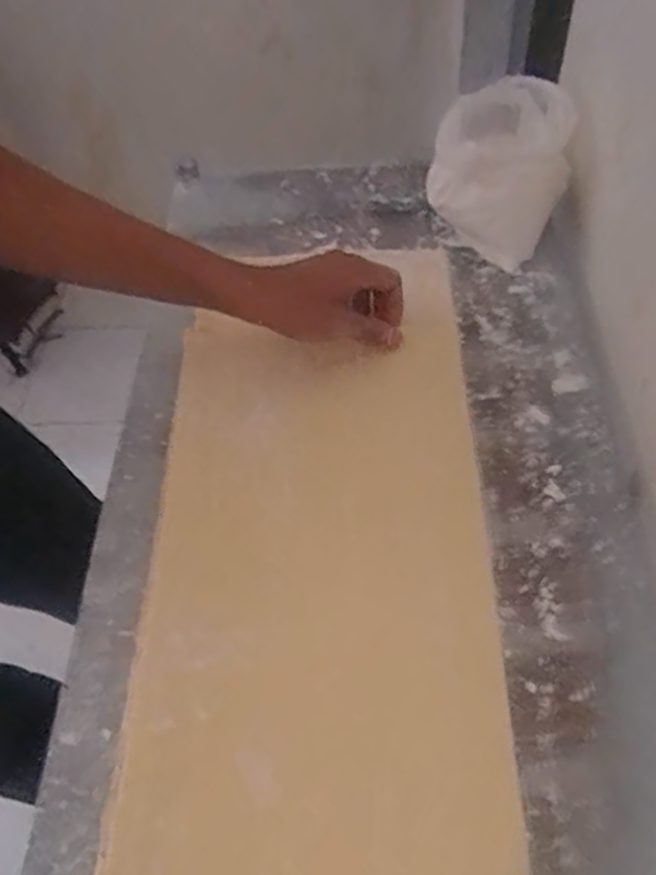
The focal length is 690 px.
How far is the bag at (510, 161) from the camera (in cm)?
62.2
